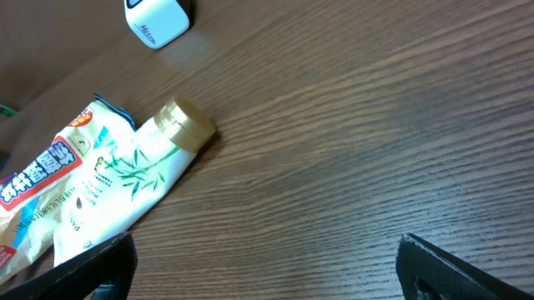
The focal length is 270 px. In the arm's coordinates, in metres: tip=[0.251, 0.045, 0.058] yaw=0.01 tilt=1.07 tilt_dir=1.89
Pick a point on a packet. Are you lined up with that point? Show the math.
Packet: pixel (37, 190)
Spot straight below the gripper: (329, 273)
Gap right in the image ≈ -0.297 m
Gap up in the image ≈ 0.091 m
Image right, in the arm's axes = (cos(yaw), sin(yaw)) = (cos(0.01), sin(0.01)) = (1.000, 0.010)
Image up, in the arm's axes = (-sin(yaw), cos(yaw)) = (-0.010, 1.000)
Move = gap right × image right + gap up × image up = -0.297 × (1.000, 0.010) + 0.091 × (-0.010, 1.000) = (-0.298, 0.088) m
Target = tip + move = (0.251, 0.045) + (-0.298, 0.088) = (-0.047, 0.133) m
Length of the move = √((-0.298)² + 0.088²) = 0.311 m
Lined up (within 0.02 m)? 0.311 ≥ 0.02, so no
